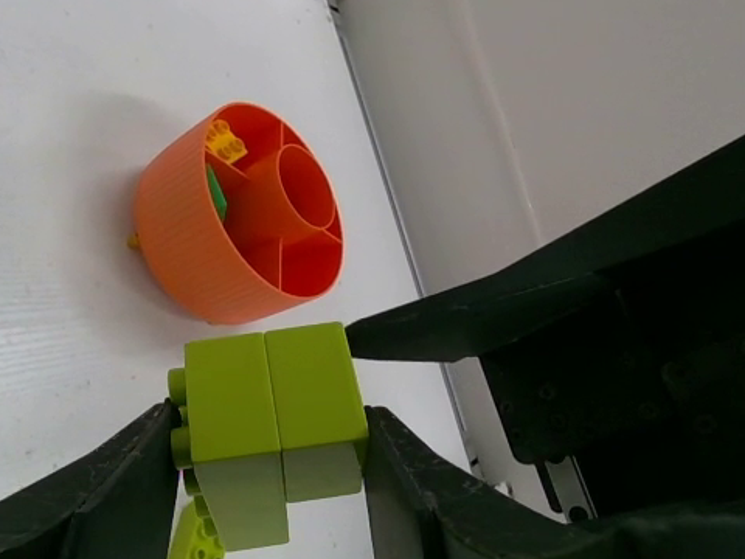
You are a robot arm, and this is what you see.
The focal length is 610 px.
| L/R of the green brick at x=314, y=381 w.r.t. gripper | right |
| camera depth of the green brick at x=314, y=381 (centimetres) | 13.6 |
